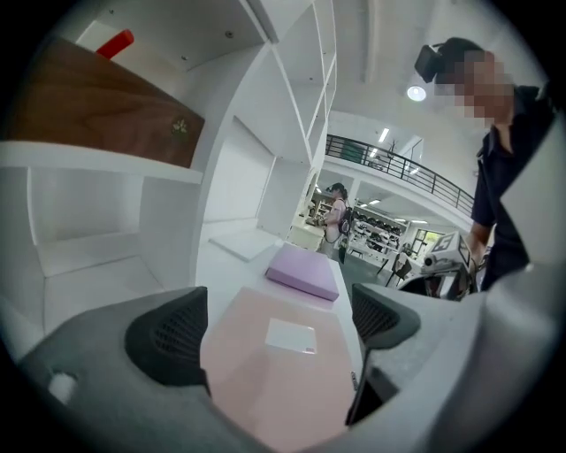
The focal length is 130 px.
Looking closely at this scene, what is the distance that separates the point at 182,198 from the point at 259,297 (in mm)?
236

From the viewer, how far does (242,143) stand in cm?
52.2

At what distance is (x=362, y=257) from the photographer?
4308 mm

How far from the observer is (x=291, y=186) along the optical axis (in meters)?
0.81

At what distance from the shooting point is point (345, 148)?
3.89 meters

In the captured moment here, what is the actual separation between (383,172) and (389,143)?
146.4cm

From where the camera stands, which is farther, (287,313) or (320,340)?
(287,313)

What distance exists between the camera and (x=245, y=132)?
1.648 ft

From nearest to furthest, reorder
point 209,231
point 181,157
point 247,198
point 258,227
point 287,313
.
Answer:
point 181,157 < point 287,313 < point 209,231 < point 247,198 < point 258,227

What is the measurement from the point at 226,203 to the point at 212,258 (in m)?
0.28

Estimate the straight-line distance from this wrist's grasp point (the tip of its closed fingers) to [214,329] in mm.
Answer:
160

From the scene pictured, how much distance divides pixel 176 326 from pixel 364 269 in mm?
4631

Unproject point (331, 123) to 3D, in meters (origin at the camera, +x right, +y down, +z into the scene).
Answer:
(1.714, -3.598, 3.878)

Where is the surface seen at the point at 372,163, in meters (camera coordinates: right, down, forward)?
(3.017, -2.078, 3.728)

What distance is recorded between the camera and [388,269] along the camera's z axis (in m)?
3.59

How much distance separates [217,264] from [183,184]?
304 millimetres

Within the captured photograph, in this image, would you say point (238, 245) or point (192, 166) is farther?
point (238, 245)

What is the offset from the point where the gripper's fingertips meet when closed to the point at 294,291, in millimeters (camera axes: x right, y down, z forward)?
(30, 151, 274)

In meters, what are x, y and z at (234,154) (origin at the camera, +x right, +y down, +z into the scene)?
(-0.203, -0.302, 0.511)

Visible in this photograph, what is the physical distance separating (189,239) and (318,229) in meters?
1.80

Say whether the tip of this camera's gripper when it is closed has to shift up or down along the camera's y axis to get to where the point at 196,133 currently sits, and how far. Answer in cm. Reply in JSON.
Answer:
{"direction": "up", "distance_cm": 17.1}

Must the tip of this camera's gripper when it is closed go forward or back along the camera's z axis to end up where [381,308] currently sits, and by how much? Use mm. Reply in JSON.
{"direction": "back", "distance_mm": 59}

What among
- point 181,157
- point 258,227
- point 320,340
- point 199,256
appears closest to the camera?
point 181,157

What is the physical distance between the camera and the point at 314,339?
19.0 centimetres

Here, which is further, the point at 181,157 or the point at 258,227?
the point at 258,227

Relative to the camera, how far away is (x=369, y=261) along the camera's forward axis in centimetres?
416.2

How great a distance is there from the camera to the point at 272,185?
33.35 inches
